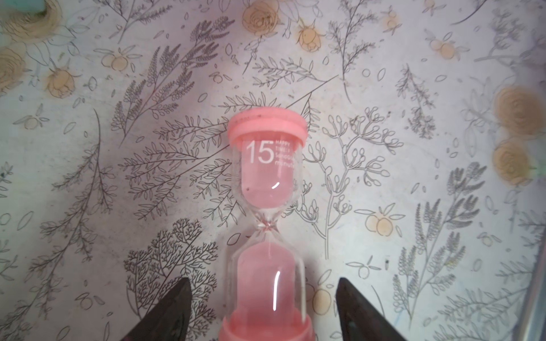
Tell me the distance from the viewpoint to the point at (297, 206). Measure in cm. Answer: Looks like 11.9 cm.
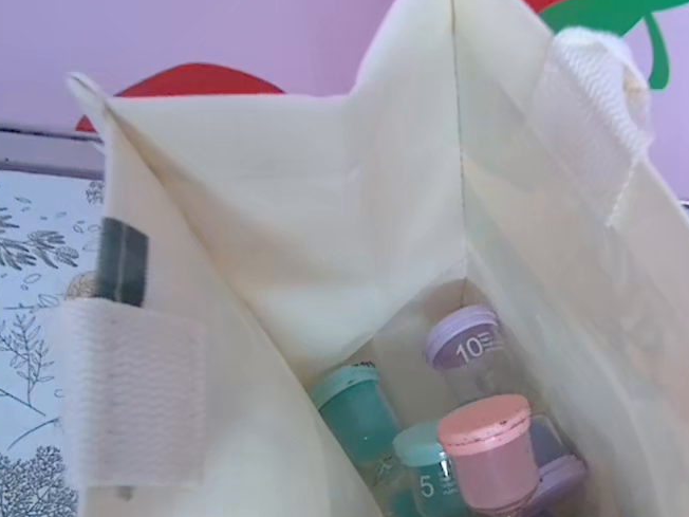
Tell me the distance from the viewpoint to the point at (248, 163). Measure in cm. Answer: Looks like 20.4 cm.
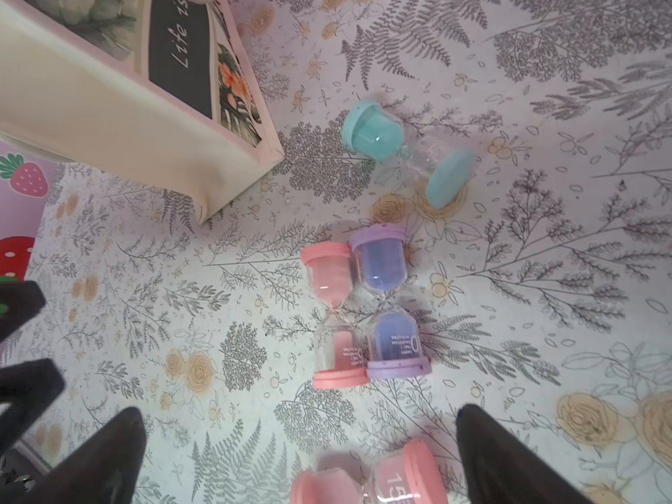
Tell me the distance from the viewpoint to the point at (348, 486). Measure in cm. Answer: Looks like 23.2 cm.
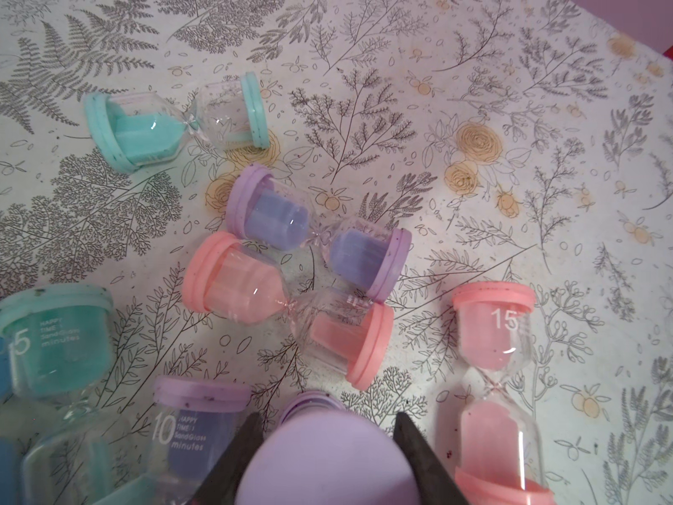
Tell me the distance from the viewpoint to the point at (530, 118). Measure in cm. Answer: Looks like 24.8 cm.
